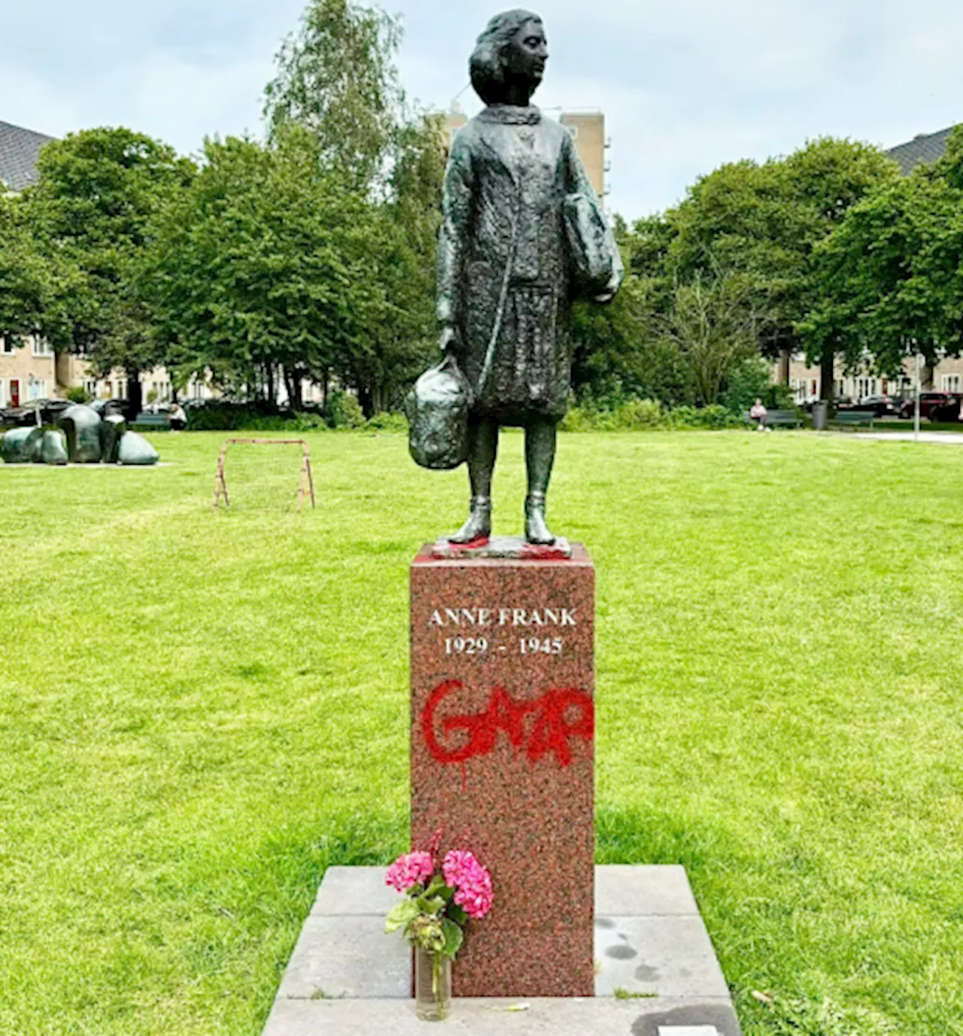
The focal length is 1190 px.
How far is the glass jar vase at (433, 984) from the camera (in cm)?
401.6
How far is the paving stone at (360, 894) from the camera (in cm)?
493.4
